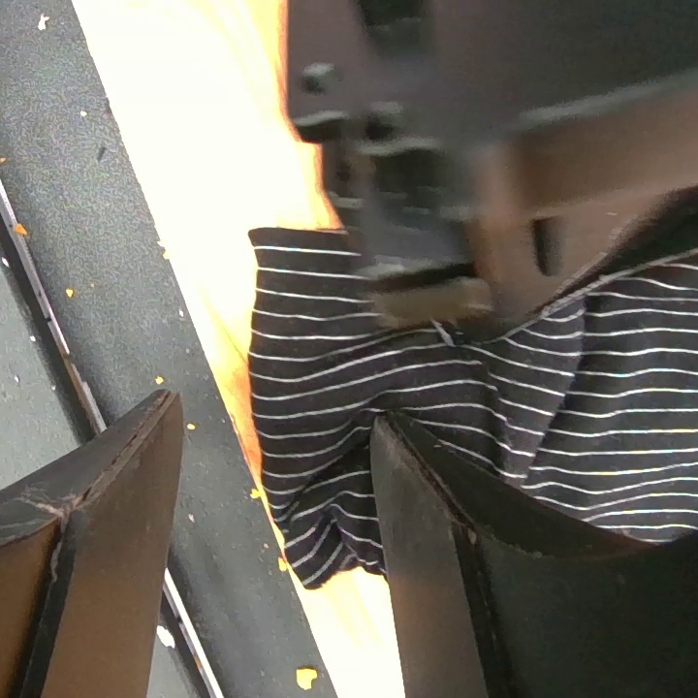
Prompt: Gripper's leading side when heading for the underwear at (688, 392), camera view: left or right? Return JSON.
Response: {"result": "right"}

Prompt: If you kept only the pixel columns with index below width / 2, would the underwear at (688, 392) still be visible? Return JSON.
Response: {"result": "no"}

